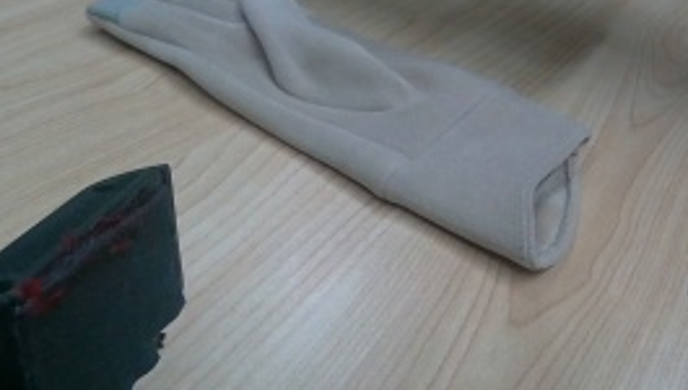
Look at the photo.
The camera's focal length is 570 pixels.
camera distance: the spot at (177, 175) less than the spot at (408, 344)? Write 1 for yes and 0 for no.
0
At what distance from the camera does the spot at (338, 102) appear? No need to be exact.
24 centimeters or so.
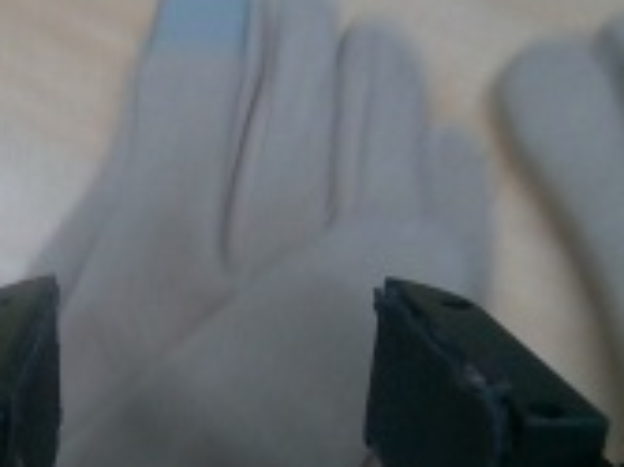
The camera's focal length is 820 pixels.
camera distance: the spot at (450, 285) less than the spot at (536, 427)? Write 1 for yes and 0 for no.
0
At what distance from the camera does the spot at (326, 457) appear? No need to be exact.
12 centimeters or so.
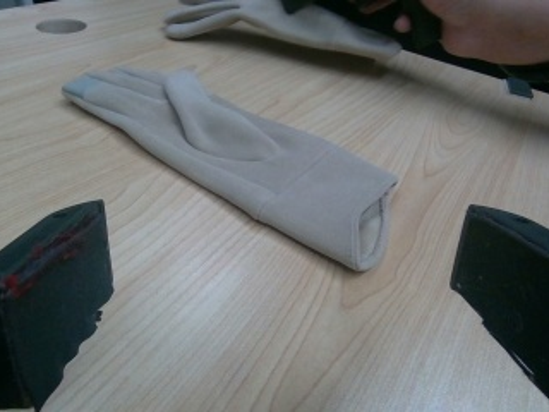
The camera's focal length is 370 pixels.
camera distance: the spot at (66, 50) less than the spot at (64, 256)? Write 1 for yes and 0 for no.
0
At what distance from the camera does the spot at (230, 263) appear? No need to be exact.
17 centimeters or so.
